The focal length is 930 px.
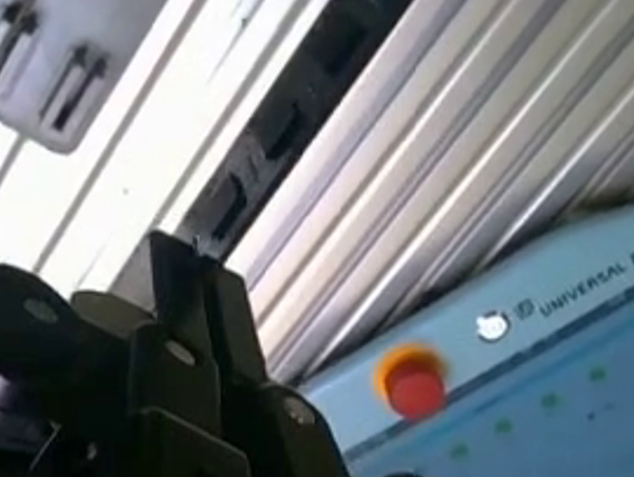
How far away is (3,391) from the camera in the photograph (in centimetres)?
9.8

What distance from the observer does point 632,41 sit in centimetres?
47.7

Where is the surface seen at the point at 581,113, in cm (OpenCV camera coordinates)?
(12.6, -5.9, 48.8)

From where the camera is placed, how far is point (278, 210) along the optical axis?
1.575 ft

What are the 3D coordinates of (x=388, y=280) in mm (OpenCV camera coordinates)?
(37, 23, 508)

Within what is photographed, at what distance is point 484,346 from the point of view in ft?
1.629

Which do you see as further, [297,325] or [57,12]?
[297,325]

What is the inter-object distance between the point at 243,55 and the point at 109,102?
67 mm

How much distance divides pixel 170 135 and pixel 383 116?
4.09 inches

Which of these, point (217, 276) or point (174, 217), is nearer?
point (217, 276)

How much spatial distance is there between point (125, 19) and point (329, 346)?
209mm

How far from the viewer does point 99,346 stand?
4.32 inches

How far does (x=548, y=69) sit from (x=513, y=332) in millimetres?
130

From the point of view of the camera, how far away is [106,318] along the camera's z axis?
4.71 inches

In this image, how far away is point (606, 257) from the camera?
1.597 ft

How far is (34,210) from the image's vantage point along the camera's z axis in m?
0.455

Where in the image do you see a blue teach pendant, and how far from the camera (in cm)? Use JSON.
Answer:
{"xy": [602, 388], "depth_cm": 52.6}

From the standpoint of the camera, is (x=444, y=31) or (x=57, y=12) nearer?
(x=57, y=12)
